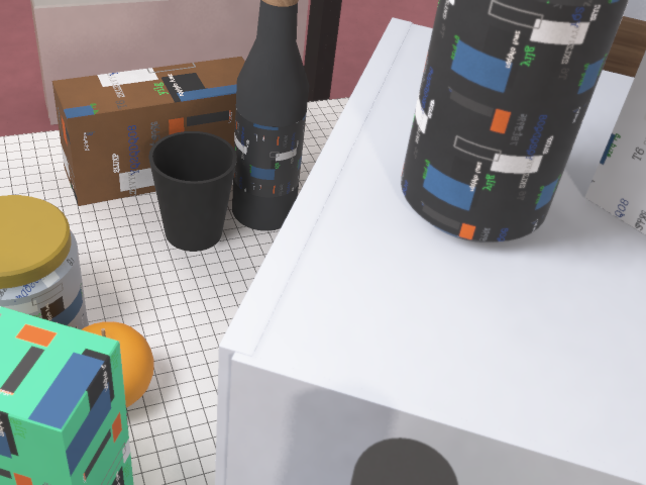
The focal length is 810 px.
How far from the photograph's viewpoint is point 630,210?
0.35 metres

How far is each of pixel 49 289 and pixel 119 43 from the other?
1550 mm

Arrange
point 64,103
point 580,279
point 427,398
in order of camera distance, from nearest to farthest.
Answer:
1. point 427,398
2. point 580,279
3. point 64,103

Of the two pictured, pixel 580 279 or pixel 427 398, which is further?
pixel 580 279

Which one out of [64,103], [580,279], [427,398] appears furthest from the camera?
[64,103]

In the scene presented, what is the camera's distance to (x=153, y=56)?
6.664 feet

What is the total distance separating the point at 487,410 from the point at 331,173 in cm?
13.4

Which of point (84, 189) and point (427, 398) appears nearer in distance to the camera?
point (427, 398)

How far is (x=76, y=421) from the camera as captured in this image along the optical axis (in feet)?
1.28

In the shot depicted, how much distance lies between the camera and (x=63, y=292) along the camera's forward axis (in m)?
0.56

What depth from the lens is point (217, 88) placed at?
28.90 inches

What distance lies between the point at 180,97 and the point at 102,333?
0.25 meters

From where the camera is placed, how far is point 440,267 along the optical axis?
32.4cm

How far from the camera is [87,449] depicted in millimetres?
414

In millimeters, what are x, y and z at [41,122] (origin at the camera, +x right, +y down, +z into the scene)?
(-710, -302, 2068)

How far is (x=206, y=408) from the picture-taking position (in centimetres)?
59.6

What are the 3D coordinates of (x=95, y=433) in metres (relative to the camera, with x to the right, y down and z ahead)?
(-0.117, 0.098, 0.419)

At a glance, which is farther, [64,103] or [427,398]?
[64,103]

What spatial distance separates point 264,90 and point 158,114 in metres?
0.12

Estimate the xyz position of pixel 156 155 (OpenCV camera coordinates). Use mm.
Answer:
(-139, -73, 685)

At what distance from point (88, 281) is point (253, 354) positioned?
1.411 feet

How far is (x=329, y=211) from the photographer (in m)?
0.34

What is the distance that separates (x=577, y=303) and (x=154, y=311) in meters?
0.42
